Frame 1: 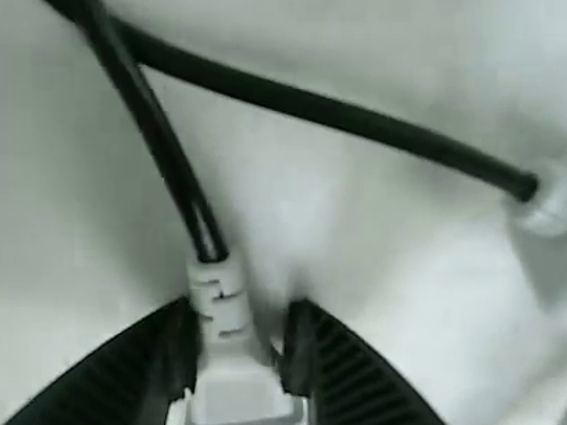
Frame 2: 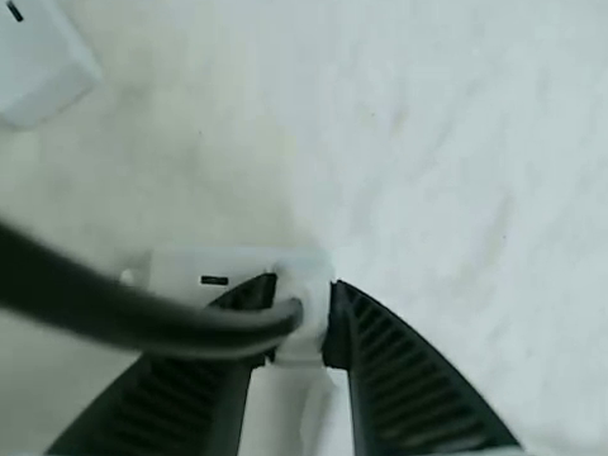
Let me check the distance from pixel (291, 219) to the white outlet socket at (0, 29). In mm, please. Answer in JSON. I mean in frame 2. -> {"estimate_mm": 90}
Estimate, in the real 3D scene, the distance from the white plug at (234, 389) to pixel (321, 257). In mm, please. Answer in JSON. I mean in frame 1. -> {"estimate_mm": 32}
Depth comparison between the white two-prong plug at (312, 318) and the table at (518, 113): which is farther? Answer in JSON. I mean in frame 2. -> {"estimate": "table"}
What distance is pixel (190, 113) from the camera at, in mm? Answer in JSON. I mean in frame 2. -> {"estimate_mm": 167}
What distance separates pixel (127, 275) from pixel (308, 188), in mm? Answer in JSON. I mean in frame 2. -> {"estimate_mm": 56}
